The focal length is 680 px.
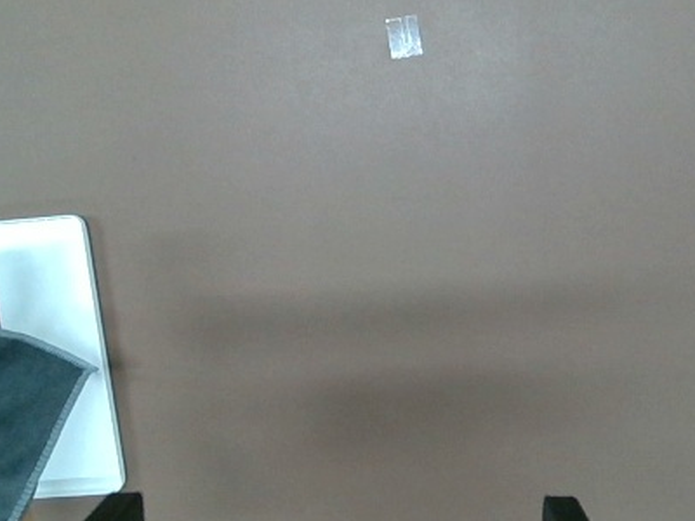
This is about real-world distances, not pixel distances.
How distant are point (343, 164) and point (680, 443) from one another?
1.188ft

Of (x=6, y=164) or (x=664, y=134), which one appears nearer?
(x=664, y=134)

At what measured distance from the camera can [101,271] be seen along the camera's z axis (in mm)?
574

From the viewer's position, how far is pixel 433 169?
1.745 feet

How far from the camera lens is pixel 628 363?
53.8cm

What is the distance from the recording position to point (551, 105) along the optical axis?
515mm

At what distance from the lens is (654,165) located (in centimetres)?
51.3

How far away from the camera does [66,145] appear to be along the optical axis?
0.560 m

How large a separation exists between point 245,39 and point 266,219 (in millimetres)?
143

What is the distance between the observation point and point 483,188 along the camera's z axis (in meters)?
0.530

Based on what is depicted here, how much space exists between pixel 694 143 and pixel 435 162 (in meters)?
0.203

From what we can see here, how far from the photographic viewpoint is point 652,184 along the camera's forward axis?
0.515 meters

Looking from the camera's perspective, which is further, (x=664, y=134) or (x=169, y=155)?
(x=169, y=155)

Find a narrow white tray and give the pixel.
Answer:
[46,334]

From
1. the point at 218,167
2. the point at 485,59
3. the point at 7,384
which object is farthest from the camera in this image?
the point at 218,167

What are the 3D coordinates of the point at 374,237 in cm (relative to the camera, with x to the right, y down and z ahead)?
(2.2, -1.9, 54.5)

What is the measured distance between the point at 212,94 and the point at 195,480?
328 millimetres

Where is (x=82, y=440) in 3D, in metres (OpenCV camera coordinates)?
(-0.226, 0.154, 0.591)
